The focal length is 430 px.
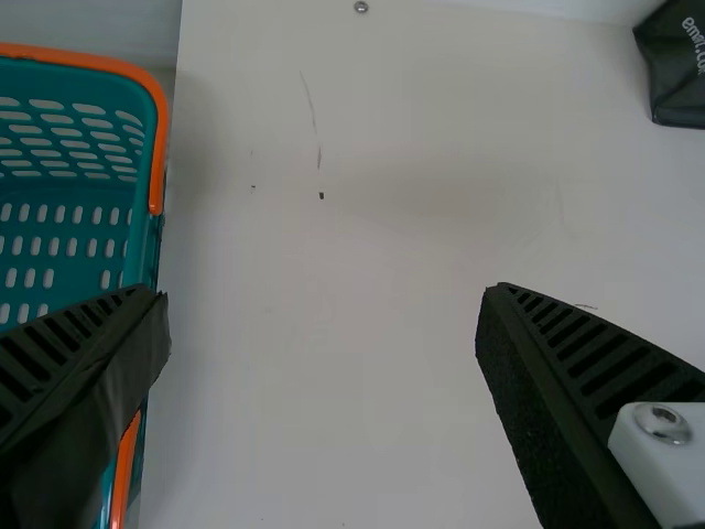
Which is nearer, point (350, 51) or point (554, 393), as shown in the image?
point (554, 393)

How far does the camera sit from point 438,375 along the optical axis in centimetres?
34.6

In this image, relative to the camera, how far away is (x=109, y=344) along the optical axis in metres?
0.09

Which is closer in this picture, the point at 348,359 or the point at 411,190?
the point at 348,359

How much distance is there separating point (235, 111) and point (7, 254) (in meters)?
0.29

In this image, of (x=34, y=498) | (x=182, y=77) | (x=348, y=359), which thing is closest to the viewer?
(x=34, y=498)

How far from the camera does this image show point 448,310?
1.184 ft

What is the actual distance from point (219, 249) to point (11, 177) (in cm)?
27.7

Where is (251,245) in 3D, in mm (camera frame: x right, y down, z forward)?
(-82, -10, 348)

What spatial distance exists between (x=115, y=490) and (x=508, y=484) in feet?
0.90

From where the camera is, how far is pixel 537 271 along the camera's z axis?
15.10 inches

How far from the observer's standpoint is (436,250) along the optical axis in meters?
0.37

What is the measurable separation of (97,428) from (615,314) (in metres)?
0.42

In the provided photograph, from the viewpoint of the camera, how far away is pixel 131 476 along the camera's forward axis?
285 millimetres

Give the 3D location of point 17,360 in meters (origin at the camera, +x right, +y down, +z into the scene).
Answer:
(-0.062, 0.019, 0.079)

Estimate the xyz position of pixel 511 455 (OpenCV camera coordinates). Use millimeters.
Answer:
(126, 157, 339)

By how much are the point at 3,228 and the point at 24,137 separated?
0.394 ft

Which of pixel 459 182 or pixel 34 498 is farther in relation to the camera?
pixel 459 182

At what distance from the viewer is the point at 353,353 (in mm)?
339

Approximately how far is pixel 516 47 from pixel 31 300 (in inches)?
22.18

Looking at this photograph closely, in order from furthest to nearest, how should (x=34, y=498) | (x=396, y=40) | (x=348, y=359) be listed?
(x=396, y=40)
(x=348, y=359)
(x=34, y=498)

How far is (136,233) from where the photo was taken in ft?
0.91

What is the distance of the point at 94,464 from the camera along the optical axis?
79 mm
